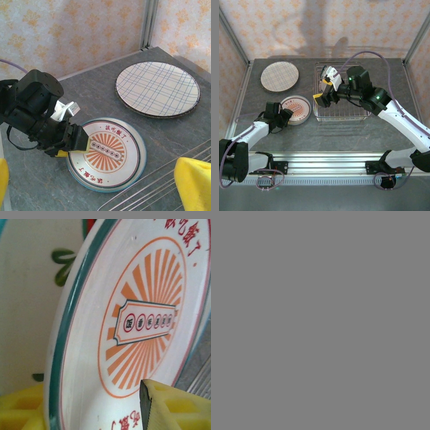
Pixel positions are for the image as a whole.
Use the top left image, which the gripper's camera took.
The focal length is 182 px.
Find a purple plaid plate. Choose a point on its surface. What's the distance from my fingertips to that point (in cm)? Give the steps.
Where the fingertips would meet: pixel (91, 166), depth ≈ 9.3 cm
Purple plaid plate: pixel (157, 88), depth ≈ 59.1 cm
Forward = object depth - fingertip depth = 59.1 - 9.3 = 49.8 cm
Right of the fingertips ≈ 21.9 cm
Down from the fingertips ≈ -6.9 cm
Total distance = sqrt(forward^2 + right^2 + down^2) = sqrt(49.8^2 + 21.9^2 + (-6.9)^2) = 54.8 cm
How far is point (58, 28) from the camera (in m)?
0.646
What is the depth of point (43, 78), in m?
0.313
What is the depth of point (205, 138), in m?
0.483
